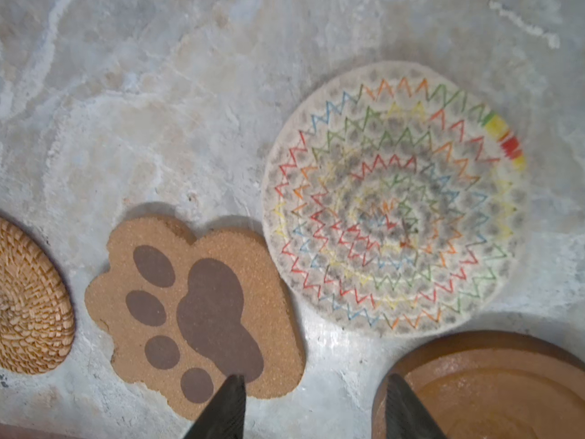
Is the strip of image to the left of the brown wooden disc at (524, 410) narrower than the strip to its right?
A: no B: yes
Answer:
A
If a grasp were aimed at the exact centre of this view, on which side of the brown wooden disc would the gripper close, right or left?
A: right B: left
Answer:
B
